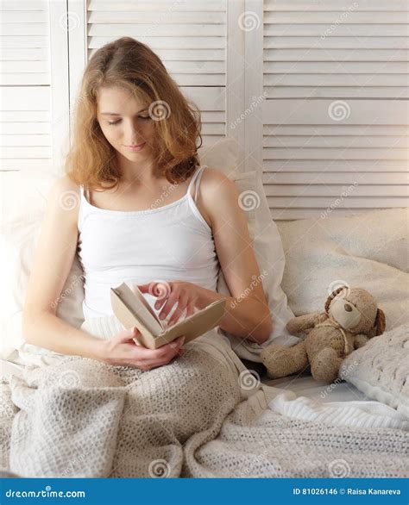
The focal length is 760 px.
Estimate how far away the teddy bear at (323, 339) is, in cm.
162.8
